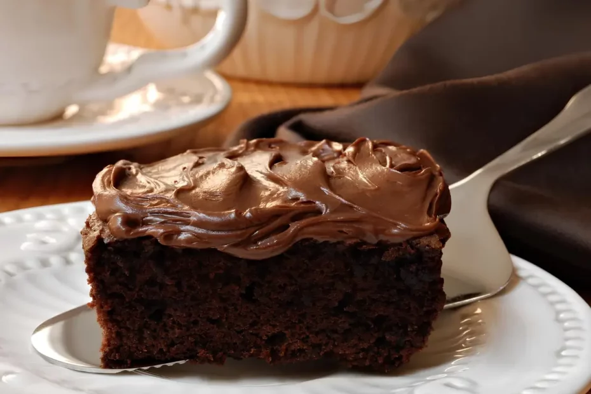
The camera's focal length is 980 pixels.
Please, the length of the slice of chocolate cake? Approx. 9.0 centimetres
